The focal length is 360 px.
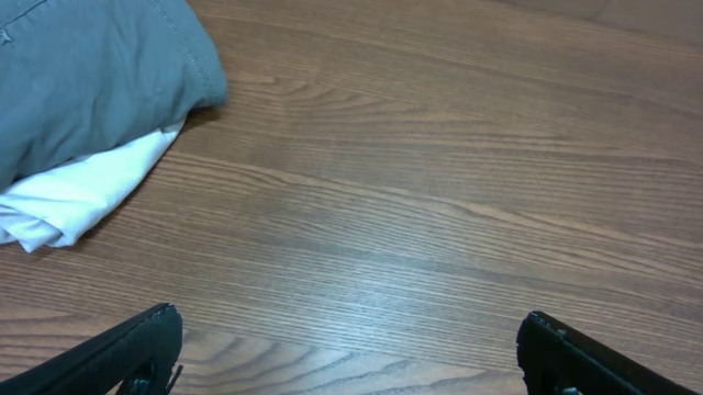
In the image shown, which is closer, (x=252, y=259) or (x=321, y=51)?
(x=252, y=259)

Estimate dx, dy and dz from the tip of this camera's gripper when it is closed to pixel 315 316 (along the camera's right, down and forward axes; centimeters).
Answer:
(-3.1, 6.8, 21.1)

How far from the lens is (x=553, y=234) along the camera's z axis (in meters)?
0.38

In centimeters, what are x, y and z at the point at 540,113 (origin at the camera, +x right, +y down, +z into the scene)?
(24.4, -11.0, 46.0)

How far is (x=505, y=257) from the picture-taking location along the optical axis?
1.182 ft

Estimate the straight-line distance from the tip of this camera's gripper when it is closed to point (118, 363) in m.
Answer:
0.05

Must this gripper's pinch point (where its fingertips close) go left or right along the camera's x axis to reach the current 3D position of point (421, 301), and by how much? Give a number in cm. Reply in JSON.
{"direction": "right", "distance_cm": 6.4}

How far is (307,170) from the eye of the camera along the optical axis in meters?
0.37

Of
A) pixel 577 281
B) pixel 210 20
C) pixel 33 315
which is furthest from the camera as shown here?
pixel 210 20

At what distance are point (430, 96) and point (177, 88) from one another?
0.28 m

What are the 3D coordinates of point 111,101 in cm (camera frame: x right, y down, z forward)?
(-20.0, -8.0, 29.2)

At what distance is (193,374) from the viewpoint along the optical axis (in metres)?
0.27

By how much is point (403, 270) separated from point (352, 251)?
0.170ft

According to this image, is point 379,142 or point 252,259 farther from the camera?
point 379,142

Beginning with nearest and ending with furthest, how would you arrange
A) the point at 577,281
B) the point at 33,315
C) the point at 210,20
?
1. the point at 33,315
2. the point at 577,281
3. the point at 210,20

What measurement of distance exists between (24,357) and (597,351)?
358mm

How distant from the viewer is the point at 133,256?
30.4 cm

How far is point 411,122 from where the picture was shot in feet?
1.37

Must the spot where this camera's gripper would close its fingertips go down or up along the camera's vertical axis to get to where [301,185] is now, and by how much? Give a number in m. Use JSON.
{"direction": "up", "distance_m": 0.046}

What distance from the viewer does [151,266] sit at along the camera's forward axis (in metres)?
0.30

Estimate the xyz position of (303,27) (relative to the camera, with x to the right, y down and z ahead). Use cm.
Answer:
(-6.4, -22.1, 45.9)

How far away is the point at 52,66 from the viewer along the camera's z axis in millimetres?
269

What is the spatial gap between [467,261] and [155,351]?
1.026 feet

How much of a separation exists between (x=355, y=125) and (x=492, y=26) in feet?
0.96

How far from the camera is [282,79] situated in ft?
1.36

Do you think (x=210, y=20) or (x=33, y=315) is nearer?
(x=33, y=315)

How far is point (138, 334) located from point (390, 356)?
0.852 feet
